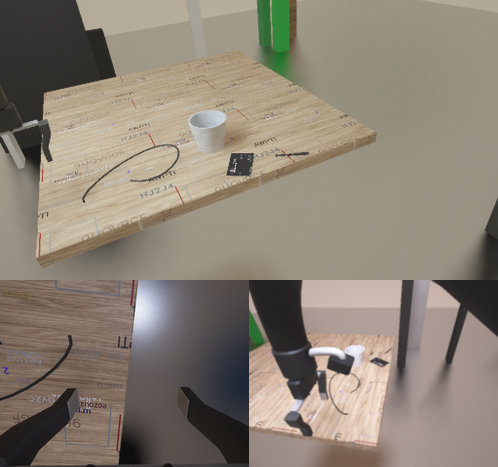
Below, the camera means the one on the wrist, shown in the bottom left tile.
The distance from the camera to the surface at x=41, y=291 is 20.3 centimetres.
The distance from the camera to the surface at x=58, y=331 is 22.1 centimetres.
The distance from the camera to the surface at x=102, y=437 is 29.1 centimetres.
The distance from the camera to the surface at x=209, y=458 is 127.1 centimetres.
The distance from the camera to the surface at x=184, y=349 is 94.2 centimetres.
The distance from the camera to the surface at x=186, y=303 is 85.0 centimetres.
